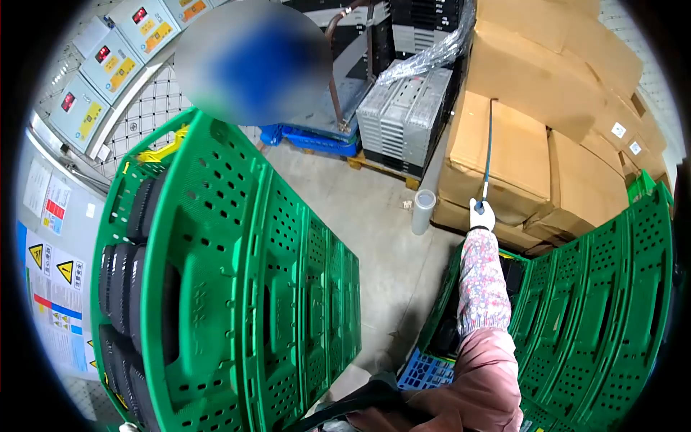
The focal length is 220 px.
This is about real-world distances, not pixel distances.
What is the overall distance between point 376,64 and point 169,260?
140.1cm

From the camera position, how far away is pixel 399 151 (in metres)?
1.25

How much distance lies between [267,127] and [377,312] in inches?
74.96

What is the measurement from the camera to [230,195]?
0.986 ft

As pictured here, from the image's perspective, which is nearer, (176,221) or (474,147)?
(176,221)

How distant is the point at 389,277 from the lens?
1385 millimetres

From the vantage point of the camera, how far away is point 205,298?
0.744 feet

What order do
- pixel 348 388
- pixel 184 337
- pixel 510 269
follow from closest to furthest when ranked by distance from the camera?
pixel 184 337 → pixel 510 269 → pixel 348 388

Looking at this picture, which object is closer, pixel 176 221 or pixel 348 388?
pixel 176 221

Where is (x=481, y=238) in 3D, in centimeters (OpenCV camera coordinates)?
(31.9, 6.2, 48.7)

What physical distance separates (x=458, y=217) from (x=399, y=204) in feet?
2.05

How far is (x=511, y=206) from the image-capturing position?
0.78 metres

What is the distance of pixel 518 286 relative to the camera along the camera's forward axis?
35.20 inches

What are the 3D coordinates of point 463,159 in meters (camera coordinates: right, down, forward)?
(0.389, -0.191, 0.704)

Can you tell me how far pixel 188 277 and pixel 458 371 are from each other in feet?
1.30

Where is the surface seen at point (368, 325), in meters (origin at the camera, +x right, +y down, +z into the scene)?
(0.089, 0.703, 1.260)

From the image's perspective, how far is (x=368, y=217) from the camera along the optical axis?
5.193 feet

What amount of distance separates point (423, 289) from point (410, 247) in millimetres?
299

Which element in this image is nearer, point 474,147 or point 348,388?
point 474,147

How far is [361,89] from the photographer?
124.7 centimetres

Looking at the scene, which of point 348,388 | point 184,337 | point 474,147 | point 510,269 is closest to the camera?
point 184,337

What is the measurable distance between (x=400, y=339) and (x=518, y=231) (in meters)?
0.95

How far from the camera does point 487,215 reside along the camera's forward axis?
21.42 inches
